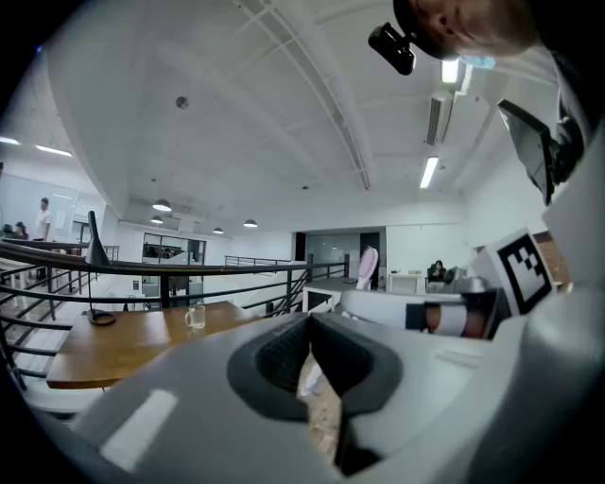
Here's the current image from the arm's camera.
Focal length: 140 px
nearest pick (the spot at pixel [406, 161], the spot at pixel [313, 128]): the spot at pixel [313, 128]
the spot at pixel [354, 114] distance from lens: 1.8 metres
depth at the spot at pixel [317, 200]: 5.0 metres
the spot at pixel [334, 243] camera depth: 5.9 metres
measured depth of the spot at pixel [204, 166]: 3.0 metres
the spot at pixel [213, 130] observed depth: 2.1 metres
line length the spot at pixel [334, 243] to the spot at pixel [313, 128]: 4.4 metres
